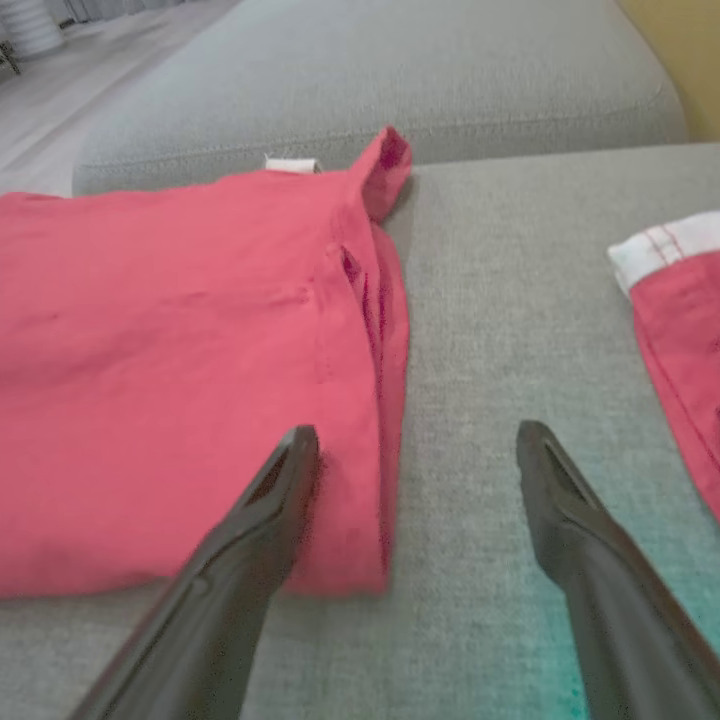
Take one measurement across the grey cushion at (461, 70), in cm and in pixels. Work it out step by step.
Real size ≈ 48.3 cm
Opposite edges: (118, 101), (651, 54)
Apparent size = √((651 − 118)² + (101 − 54)²) = 535 px
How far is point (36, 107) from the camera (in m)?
1.812
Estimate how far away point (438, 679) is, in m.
0.088
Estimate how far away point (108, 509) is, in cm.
11.1
